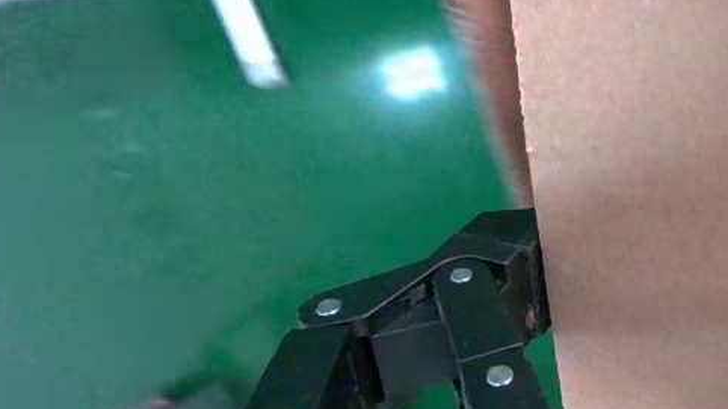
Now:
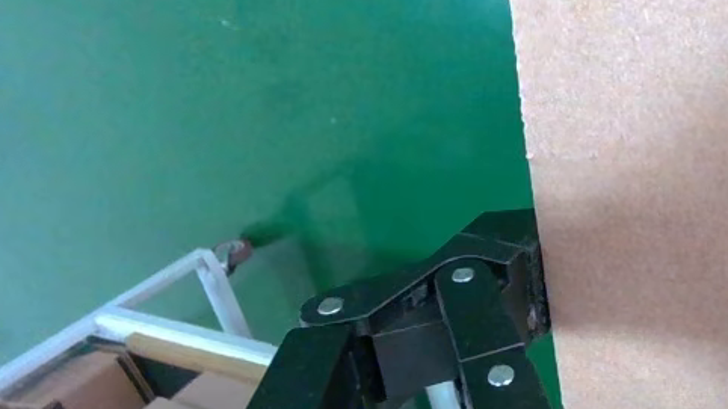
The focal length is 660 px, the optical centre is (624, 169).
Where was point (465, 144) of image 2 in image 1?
[378, 238]
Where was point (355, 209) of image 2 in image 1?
[280, 331]
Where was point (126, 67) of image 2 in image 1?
[19, 243]
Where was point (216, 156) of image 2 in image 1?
[127, 313]
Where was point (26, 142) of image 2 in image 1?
out of view
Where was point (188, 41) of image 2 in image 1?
[87, 202]
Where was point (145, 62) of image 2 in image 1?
[41, 234]
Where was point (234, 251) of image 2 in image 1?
out of view
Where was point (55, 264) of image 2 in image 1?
out of view
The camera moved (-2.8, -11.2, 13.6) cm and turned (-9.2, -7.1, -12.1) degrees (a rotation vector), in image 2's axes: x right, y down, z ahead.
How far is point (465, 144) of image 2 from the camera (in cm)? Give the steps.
Same point in image 1: (378, 238)
Lens distortion: small
Without the rotation = (378, 238) rotated by (9.2, 7.1, 12.1) degrees = (469, 89)
Shift in y = 89 − 144 = -55 px
Pixels from centre = 89 − 169 = -80 px
Depth = (focal length × move down − pixels from centre × move ahead) / shift = (660 × (-11.2) − (-80) × 13.6) / (-55) = (-7392 − (-1088)) / (-55) = -6304 / (-55) = 114.6 cm
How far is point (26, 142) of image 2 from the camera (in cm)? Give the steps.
Same point in image 1: out of view, so can't triangulate
Depth by eye ≈ 171.3 cm
